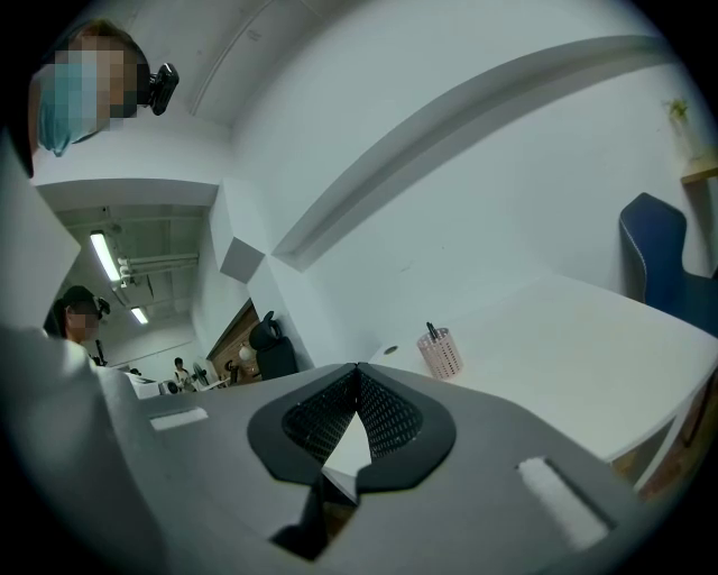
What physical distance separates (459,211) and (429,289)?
32.4 centimetres

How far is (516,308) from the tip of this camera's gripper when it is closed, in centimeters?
58.0

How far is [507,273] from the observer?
1.645 feet

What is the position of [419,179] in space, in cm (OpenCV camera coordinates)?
(23.8, -41.7, 60.9)

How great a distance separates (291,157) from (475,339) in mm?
1107

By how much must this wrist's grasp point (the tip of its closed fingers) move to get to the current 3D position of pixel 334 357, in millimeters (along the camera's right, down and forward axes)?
(-140, 382, 808)

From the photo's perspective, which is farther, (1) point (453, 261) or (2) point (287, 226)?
(2) point (287, 226)

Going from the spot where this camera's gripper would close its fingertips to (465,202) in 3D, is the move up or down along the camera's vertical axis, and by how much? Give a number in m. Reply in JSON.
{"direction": "up", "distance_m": 0.347}

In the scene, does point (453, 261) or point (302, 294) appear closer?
point (453, 261)

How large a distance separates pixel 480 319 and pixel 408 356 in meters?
0.282

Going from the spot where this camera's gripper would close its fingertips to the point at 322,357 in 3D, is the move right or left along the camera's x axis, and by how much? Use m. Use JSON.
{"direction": "left", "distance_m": 0.198}

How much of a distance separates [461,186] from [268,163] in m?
1.046

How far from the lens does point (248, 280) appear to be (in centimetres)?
105.5

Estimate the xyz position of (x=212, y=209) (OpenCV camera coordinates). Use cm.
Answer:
(-114.5, -55.8, 100.3)

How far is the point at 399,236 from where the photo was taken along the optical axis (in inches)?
27.23

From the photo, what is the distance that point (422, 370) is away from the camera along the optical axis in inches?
16.97

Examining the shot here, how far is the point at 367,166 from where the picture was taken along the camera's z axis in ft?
2.030

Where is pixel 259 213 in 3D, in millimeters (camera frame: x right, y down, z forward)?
(-628, -421, 924)

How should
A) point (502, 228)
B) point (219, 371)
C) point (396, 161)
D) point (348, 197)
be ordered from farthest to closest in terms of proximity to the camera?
point (219, 371) → point (348, 197) → point (396, 161) → point (502, 228)

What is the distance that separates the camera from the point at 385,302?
2.536ft

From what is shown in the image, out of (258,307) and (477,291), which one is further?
(258,307)

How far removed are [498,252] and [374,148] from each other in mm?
594

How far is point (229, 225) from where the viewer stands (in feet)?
2.683

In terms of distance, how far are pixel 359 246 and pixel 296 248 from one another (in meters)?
0.453

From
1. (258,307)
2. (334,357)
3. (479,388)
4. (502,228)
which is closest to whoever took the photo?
(479,388)

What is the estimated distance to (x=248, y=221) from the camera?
89.3 cm

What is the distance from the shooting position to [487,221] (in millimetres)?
512
